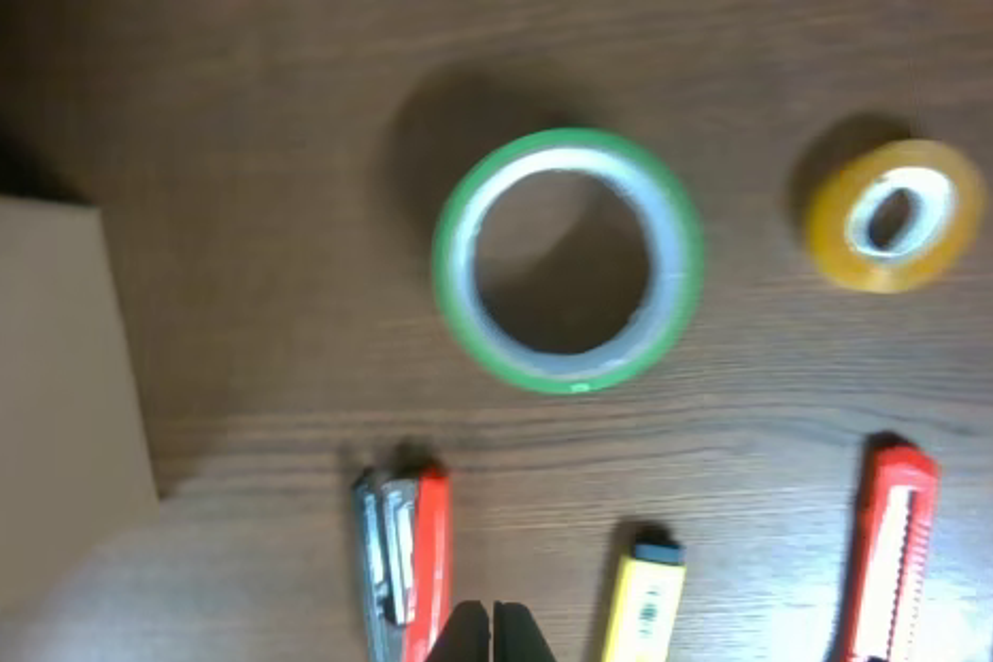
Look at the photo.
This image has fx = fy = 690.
How far should the jaws open to grab the green tape roll at (573, 150)?
[A] 5.6 centimetres
[B] 9.1 centimetres
[C] 3.4 centimetres
[B] 9.1 centimetres
From where this photo was taken, how far away is the green tape roll at (573, 150)?
[A] 23.0 centimetres
[B] 15.7 centimetres
[C] 10.7 centimetres
[D] 7.3 centimetres
[A] 23.0 centimetres
Looking at this photo, what's the depth of the yellow tape roll at (921, 169)?
[A] 55.4 centimetres
[B] 25.3 centimetres
[B] 25.3 centimetres
Say how far the yellow tape roll at (921, 169) is from the green tape roll at (573, 150).
[A] 6.9 centimetres
[B] 25.7 centimetres
[C] 49.4 centimetres
[D] 13.3 centimetres
[D] 13.3 centimetres
